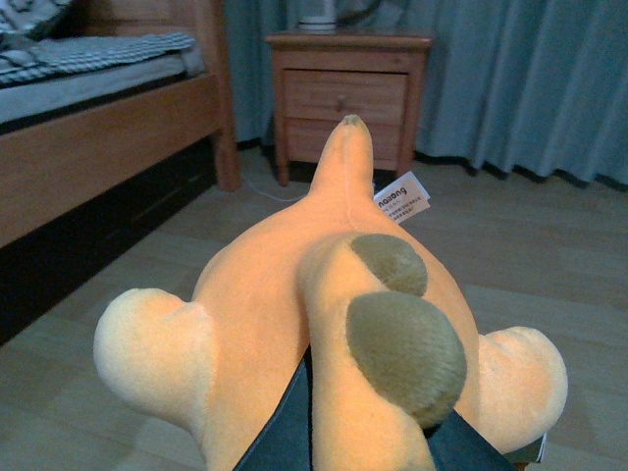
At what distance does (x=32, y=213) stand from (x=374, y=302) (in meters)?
0.851

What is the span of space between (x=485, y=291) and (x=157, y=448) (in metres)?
0.737

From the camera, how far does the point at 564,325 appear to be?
2.693ft

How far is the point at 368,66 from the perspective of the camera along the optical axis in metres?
1.213

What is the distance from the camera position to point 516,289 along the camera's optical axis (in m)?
0.904

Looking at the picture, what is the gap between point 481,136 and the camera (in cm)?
137.6

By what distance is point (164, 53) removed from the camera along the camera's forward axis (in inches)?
40.44

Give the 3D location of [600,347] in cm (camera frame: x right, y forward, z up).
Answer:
(57.6, 77.7, -21.8)

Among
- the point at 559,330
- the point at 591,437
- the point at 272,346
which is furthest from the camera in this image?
the point at 559,330

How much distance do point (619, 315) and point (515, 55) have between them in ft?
2.834

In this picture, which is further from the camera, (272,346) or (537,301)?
(537,301)

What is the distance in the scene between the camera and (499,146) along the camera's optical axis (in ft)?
4.574

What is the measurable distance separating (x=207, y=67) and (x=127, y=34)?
0.912ft

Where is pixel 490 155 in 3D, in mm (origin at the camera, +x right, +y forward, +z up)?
(649, 1428, 309)

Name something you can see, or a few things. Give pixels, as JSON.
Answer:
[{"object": "orange plush toy", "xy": [286, 295]}]

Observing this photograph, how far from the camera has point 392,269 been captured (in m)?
0.073

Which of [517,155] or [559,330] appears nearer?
[559,330]

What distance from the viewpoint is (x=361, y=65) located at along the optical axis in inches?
47.87
